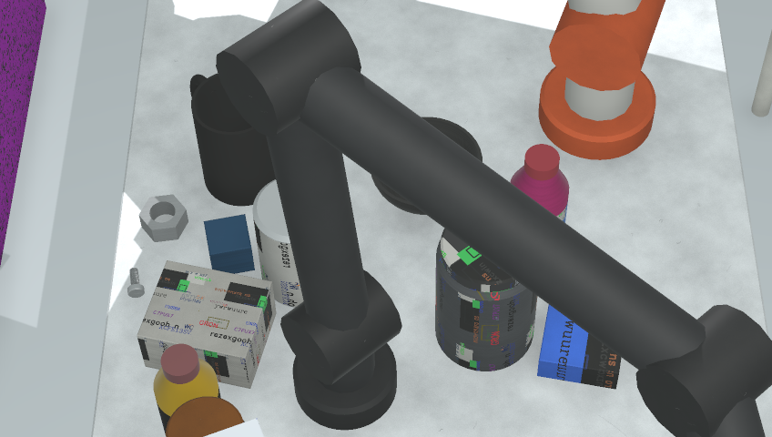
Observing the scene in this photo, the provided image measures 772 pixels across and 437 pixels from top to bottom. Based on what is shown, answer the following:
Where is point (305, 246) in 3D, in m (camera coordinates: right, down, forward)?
(-0.061, 0.021, 1.219)

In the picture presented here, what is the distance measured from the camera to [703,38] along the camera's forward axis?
164.5cm

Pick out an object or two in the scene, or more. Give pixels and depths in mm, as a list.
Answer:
- jar (480, 309): 1331 mm
- bolt (135, 285): 1461 mm

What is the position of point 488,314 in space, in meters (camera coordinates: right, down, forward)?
(0.085, 0.080, 1.337)

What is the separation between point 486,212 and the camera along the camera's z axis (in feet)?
3.579

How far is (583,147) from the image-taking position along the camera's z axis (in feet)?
5.051

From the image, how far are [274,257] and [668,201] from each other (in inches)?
15.32

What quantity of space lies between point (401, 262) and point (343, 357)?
211mm

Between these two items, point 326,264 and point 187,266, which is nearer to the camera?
point 326,264

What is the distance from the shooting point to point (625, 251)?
149.2cm

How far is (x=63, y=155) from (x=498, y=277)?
52.88 inches

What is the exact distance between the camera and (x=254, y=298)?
140.5cm

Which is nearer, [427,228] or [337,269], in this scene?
[337,269]

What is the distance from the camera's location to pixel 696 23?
65.26 inches

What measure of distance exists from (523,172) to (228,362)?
0.995 feet

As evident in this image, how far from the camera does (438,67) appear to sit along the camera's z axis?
5.342ft

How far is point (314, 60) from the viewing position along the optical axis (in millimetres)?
1084

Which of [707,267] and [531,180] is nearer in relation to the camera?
[531,180]
